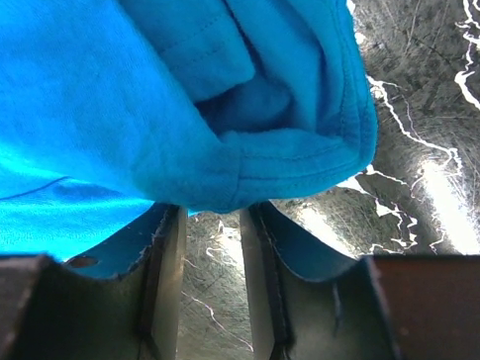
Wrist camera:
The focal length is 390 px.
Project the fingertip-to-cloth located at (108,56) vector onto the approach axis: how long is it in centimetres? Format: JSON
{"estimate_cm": 1.3}
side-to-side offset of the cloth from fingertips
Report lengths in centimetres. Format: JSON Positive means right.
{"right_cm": -3.1}
